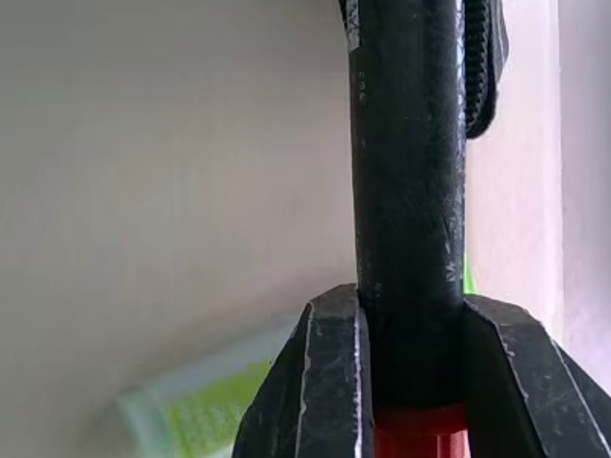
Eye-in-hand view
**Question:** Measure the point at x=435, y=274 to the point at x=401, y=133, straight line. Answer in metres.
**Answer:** 0.021 m

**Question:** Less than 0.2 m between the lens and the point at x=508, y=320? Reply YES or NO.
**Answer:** YES

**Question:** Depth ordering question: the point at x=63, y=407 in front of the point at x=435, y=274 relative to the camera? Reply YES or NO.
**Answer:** NO

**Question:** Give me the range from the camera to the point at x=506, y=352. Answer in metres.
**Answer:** 0.072 m

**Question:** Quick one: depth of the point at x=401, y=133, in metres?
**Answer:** 0.085 m

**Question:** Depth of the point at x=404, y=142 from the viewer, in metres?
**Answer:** 0.085 m

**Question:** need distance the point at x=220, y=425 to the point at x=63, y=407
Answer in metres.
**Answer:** 0.031 m

